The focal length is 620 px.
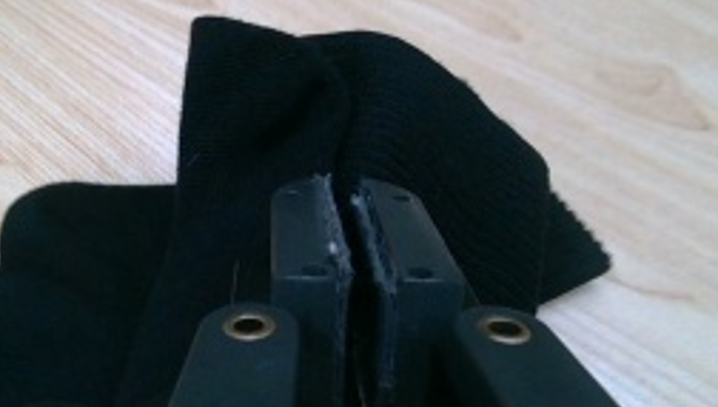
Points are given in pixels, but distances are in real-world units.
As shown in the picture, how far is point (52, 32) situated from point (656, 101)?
0.21 meters

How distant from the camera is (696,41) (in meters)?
0.23

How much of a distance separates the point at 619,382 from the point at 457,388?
0.11 meters

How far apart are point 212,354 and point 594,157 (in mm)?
167

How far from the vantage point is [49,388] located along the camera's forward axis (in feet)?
0.49

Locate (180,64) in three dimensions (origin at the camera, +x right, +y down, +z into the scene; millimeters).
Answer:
(-62, -49, 211)

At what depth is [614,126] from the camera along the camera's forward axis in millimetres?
210

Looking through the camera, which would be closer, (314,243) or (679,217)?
(314,243)

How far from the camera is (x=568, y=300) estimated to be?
0.18 m

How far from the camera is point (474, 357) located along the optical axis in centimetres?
6.9

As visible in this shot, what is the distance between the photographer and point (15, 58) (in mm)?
206

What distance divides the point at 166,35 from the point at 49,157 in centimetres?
6.2

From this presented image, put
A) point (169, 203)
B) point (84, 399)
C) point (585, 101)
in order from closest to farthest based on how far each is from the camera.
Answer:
point (84, 399) → point (169, 203) → point (585, 101)

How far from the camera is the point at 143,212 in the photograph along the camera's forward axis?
6.95 inches

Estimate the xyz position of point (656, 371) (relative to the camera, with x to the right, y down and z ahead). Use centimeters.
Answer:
(7.6, 4.4, 16.8)

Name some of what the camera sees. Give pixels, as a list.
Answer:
- held sock (428,126)

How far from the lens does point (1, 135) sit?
0.621ft

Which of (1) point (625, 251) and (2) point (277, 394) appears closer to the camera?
(2) point (277, 394)
